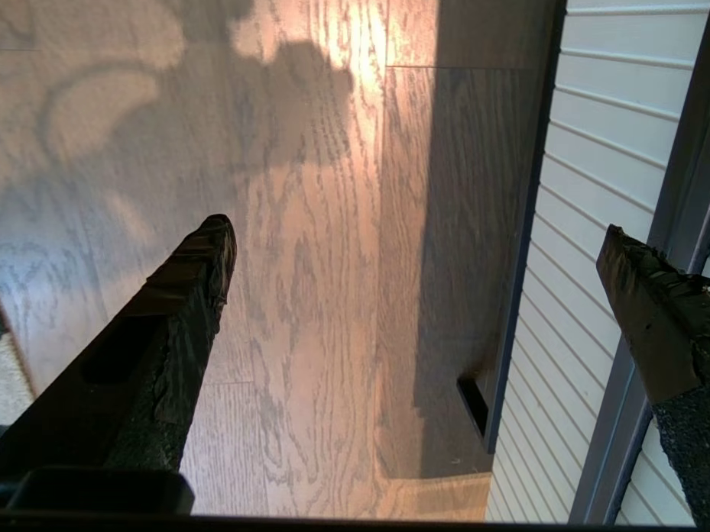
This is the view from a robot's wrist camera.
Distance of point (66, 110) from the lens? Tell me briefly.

Measured from the camera, point (66, 110) is 38.4 centimetres away.

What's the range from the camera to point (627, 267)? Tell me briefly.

Point (627, 267) has a depth from the camera of 11.7 centimetres.

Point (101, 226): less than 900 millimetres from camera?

Yes

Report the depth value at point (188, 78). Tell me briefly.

Along the camera's viewing axis, point (188, 78) is 38.5 centimetres out.

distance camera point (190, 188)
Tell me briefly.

From the lens, point (190, 188) is about 42.1 centimetres away.

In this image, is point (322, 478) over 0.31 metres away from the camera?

Yes

